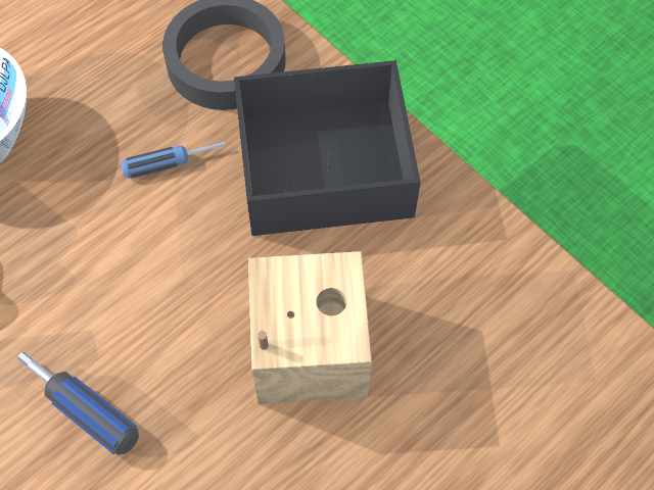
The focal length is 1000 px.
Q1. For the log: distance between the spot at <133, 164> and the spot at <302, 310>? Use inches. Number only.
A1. 7.9

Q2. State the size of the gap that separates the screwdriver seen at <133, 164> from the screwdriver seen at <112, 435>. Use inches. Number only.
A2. 6.1

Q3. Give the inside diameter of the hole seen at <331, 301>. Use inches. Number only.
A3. 0.8

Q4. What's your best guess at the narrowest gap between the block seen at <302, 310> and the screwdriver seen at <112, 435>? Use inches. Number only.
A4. 3.2

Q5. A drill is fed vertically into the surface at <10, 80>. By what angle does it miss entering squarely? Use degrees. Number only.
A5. 69

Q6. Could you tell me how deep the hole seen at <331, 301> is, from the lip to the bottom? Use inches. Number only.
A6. 0.9

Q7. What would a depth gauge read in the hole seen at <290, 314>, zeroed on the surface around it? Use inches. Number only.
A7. 0.3

